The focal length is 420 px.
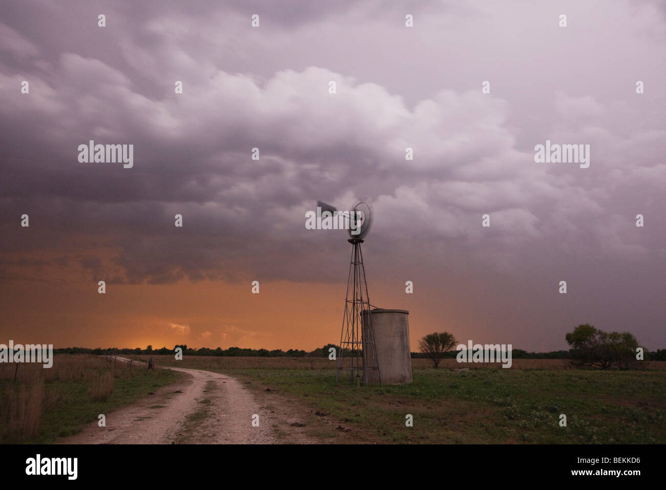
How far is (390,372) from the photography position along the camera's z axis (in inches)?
1140

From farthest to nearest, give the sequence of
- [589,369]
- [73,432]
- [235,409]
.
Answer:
1. [589,369]
2. [235,409]
3. [73,432]

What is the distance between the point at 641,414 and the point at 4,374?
35.5 meters

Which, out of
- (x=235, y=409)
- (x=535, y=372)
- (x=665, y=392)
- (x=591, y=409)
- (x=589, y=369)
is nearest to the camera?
(x=235, y=409)

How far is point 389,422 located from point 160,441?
7.62 m

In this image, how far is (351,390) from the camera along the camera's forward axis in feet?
80.9

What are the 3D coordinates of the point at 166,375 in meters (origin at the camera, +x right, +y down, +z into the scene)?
(-13.89, 10.93, 35.22)

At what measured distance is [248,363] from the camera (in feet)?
224

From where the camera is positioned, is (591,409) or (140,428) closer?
(140,428)

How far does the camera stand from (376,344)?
2953cm

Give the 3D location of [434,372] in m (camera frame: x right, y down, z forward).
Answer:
(10.39, 13.07, 43.09)

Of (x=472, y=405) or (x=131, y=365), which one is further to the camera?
(x=131, y=365)

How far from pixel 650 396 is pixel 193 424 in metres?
25.5

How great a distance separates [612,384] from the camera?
99.5 ft

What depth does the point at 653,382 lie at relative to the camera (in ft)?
111

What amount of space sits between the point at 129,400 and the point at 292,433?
37.3ft

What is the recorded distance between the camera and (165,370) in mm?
41469

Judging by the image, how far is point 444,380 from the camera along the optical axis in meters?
33.3

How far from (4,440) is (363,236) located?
22251 millimetres

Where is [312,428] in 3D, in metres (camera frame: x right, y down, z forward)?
(-0.64, 5.62, 12.94)

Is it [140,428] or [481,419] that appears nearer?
[140,428]

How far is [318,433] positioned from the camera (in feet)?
40.0

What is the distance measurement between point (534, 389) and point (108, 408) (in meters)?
24.4
